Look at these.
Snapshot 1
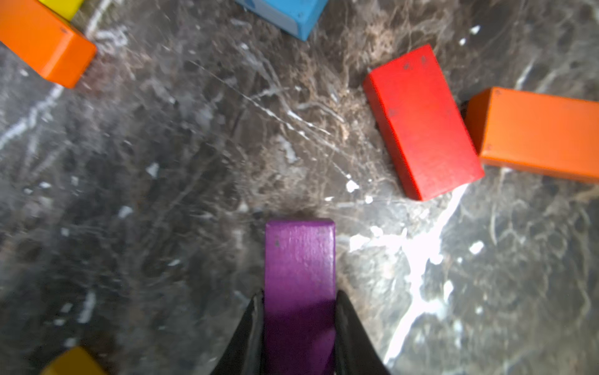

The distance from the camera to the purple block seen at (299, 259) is 0.087 metres.
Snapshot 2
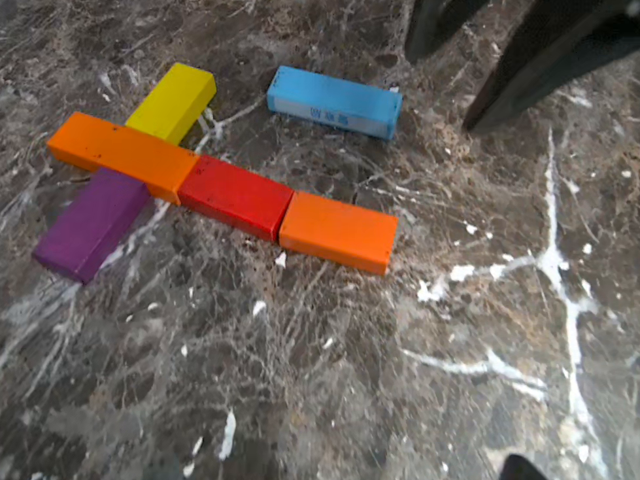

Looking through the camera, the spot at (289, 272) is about 0.242 metres away.
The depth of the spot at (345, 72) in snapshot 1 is 0.111 metres.
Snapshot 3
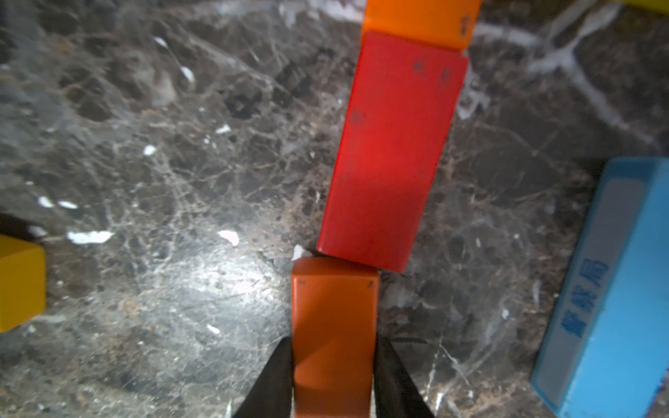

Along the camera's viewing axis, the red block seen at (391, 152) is 0.068 metres out.
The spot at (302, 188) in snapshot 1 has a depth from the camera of 0.112 metres.
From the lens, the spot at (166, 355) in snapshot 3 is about 0.105 metres away.
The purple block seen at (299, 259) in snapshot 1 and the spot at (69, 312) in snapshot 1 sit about 0.147 metres from each other.
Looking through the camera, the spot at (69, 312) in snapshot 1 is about 0.124 metres away.
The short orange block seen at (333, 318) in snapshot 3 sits 0.080 metres from the camera.
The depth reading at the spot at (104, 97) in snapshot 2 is 0.305 metres.
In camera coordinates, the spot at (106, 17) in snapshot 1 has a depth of 0.124 metres.
